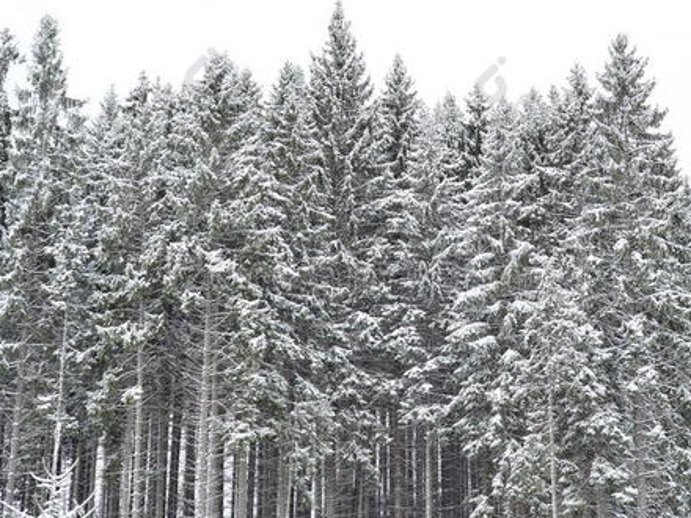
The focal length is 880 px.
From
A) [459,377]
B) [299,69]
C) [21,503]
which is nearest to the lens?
[459,377]

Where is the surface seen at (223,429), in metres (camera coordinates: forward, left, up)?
(24.35, 3.35, -4.70)

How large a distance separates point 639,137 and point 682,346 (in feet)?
22.0

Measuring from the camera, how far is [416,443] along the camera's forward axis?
1228 inches

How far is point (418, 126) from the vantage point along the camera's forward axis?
111 ft

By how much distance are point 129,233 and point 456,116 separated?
1561cm

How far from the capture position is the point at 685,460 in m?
23.7

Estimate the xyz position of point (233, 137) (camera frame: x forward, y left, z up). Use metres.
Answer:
(26.79, 3.39, 3.69)

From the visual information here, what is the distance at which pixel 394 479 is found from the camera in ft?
101

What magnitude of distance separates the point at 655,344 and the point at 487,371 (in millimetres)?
5085

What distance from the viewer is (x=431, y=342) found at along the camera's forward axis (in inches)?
1198

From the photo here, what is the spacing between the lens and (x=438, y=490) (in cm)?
3177

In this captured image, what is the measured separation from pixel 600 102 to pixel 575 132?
10.2 ft

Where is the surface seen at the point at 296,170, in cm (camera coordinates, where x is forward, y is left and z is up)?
(2804, 157, 283)

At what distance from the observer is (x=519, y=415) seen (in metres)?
25.8

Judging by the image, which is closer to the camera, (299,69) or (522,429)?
(522,429)

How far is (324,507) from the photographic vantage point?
1226 inches

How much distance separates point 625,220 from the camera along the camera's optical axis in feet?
85.1

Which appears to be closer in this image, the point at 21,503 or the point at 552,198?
the point at 552,198

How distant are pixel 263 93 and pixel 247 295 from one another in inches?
460

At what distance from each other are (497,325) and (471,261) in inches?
93.2

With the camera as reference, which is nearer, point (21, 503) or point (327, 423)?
point (327, 423)

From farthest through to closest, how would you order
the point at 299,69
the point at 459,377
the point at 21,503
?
the point at 299,69, the point at 21,503, the point at 459,377
